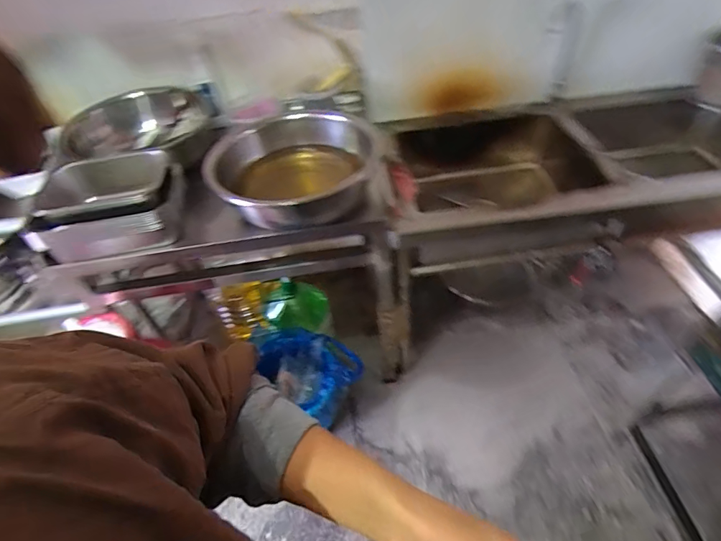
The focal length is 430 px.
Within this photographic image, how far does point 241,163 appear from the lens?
105.9 cm

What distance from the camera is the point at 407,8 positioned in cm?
118.5

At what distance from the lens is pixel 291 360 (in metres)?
1.256

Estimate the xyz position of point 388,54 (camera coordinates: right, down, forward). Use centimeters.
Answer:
(7.9, -61.9, 122.8)

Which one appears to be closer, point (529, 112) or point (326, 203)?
point (326, 203)

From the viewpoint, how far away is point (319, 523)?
1.252 meters

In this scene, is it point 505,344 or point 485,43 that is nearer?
point 485,43

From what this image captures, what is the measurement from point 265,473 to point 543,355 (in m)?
1.346

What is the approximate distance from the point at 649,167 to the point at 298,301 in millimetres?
1185

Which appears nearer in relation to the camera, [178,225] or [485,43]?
[178,225]

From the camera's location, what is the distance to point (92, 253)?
36.73 inches

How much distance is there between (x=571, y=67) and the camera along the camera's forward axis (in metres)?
1.287

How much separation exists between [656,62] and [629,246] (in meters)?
0.562

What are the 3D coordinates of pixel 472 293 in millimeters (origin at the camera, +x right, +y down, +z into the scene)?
(420, 86, 1609)

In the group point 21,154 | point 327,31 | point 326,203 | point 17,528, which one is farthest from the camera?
point 21,154

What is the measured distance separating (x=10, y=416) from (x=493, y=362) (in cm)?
151.4

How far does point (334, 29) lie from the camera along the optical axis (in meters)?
1.145

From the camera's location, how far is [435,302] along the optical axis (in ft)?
5.357

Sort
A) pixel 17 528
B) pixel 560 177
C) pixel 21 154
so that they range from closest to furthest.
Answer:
1. pixel 17 528
2. pixel 21 154
3. pixel 560 177

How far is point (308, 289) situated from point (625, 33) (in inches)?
47.51

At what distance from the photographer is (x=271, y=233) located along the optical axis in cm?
95.4

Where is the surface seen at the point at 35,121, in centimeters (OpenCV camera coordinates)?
(-94.7, -43.3, 124.4)

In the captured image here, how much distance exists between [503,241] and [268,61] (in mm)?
818
